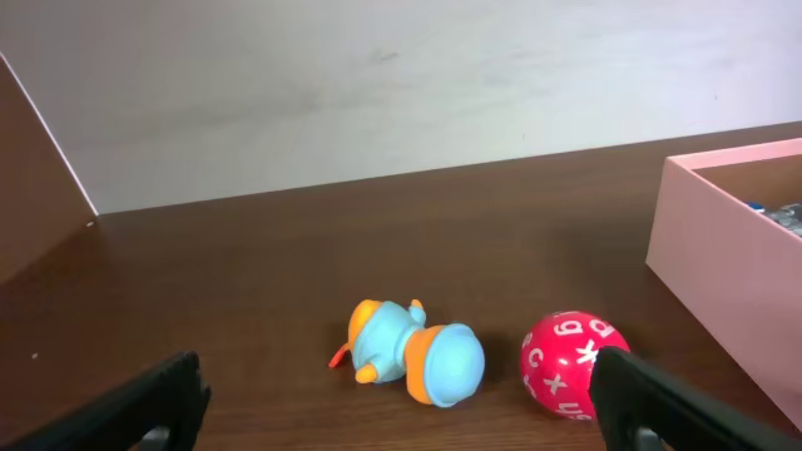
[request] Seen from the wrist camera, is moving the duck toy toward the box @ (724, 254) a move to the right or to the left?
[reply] right
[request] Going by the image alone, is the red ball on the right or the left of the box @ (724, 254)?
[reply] left
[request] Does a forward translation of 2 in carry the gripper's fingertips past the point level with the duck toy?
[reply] no
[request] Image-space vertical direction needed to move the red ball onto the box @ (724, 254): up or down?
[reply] up
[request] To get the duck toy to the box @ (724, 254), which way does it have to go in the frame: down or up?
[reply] up
